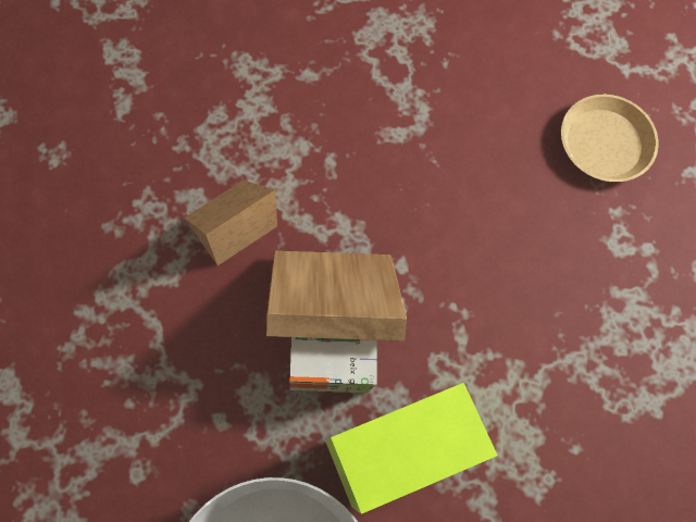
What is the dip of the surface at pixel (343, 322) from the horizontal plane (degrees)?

About 41 deg.

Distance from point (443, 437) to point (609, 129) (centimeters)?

About 23 centimetres.

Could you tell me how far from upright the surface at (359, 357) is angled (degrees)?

About 90 deg.

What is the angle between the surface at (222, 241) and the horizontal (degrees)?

About 90 deg.

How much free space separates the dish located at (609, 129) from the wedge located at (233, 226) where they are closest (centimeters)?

About 18 centimetres.

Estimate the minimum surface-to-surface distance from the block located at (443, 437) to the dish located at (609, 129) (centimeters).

About 16 centimetres.

